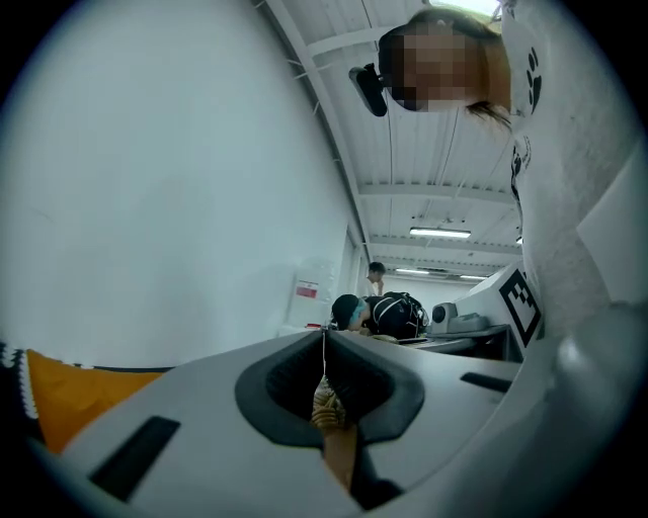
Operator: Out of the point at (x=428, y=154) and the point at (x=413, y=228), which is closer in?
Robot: the point at (x=428, y=154)
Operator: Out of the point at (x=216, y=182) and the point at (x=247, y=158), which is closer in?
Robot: the point at (x=216, y=182)
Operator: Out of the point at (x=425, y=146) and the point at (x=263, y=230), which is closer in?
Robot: the point at (x=263, y=230)
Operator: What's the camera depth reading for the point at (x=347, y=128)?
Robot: 1.57 m
